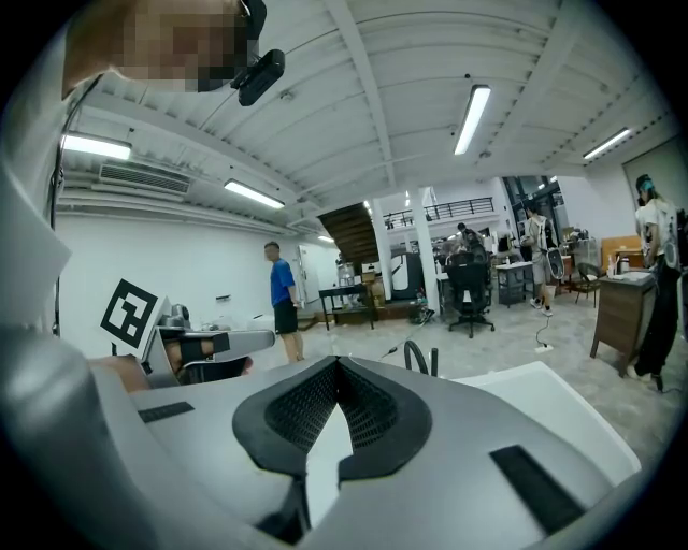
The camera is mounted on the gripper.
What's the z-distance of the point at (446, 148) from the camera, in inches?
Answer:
77in
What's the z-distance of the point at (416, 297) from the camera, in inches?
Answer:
127in
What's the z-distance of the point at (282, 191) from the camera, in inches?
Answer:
104in
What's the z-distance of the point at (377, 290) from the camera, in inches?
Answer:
129in
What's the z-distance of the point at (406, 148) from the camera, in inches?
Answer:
79in
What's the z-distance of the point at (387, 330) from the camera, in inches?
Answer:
103in
